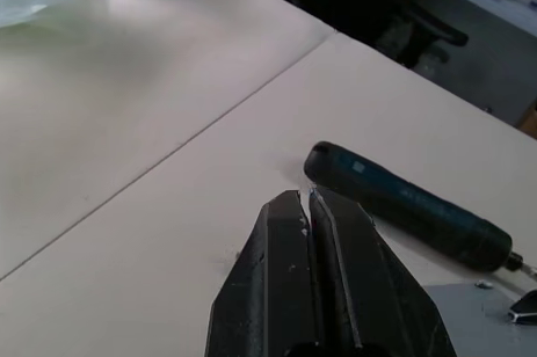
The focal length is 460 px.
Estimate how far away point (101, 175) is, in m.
0.32
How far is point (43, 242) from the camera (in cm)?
26.5
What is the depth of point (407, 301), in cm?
6.5
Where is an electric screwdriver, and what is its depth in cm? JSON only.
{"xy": [442, 225], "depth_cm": 34.9}
